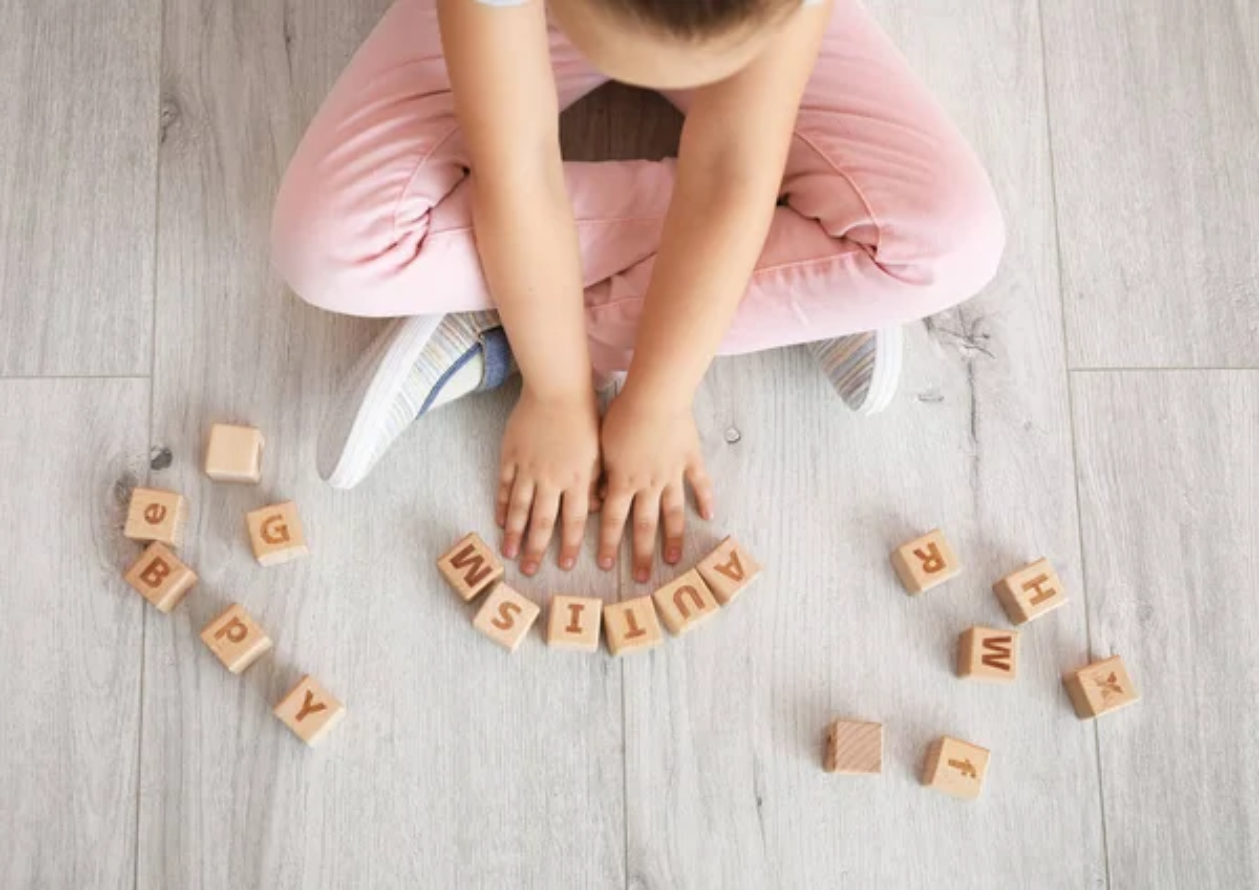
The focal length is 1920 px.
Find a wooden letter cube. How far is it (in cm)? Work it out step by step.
Location: (160, 578)
Opposite edges: (137, 561), (183, 595)
Size in pixels = √((183 - 137)² + (595 - 561)²) = 57 px
Real size ≈ 3.9 cm
Depth = focal length · real size / size in pixels = 1920 · 3.9 / 57 = 131.4 cm
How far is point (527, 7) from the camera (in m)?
1.11
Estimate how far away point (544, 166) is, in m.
1.19
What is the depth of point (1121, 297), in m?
1.43
